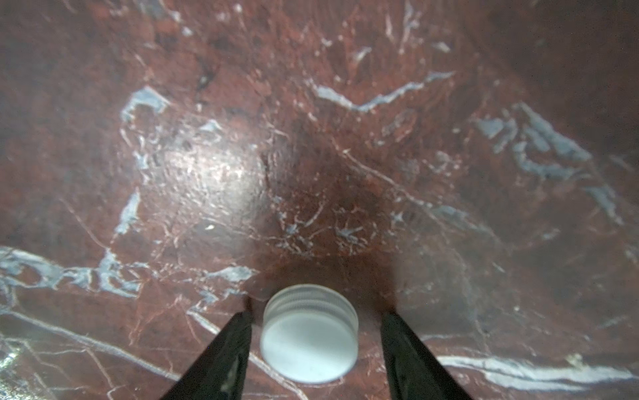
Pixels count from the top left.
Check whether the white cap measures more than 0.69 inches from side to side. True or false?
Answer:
true
